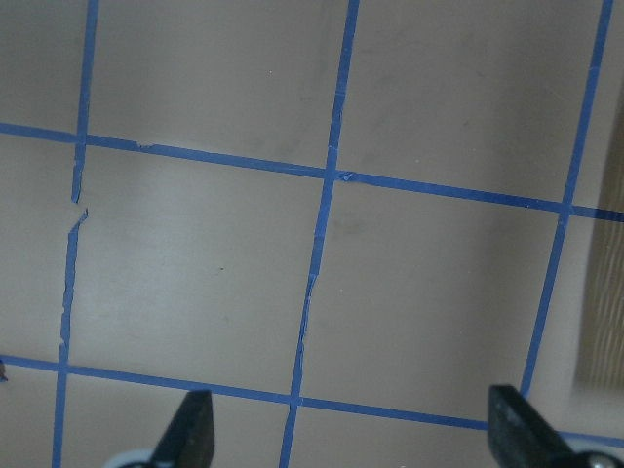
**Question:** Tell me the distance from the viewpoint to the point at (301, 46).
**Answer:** The z-distance from the camera to the point at (301, 46) is 427 millimeters.

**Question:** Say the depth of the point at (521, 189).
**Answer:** The camera is separated from the point at (521, 189) by 445 millimeters.

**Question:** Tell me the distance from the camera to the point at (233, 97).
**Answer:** The point at (233, 97) appears at a camera distance of 433 millimeters.

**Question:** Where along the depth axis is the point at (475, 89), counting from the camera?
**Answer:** Seen from the camera, the point at (475, 89) lies at a depth of 432 millimeters.

